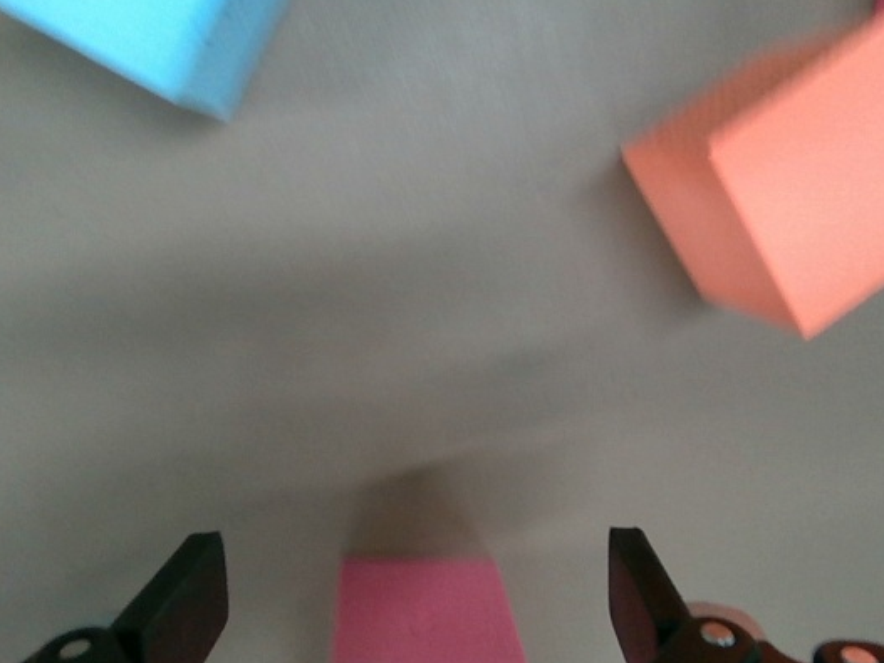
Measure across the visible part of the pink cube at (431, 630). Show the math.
Physical size ≈ 5.9 cm
Endpoints: (334, 630), (517, 630)
Apparent size = 517 − 334 = 183 px
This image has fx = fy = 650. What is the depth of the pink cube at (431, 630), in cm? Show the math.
Distance = focal length × physical size / apparent size = 650 × 5.9 / 183 = 21.0 cm
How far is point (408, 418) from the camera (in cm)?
23.0
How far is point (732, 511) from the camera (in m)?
0.258
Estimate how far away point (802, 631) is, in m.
0.276
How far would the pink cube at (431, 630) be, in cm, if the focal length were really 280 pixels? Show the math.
Distance = focal length × physical size / apparent size = 280 × 5.9 / 183 = 9.0 cm
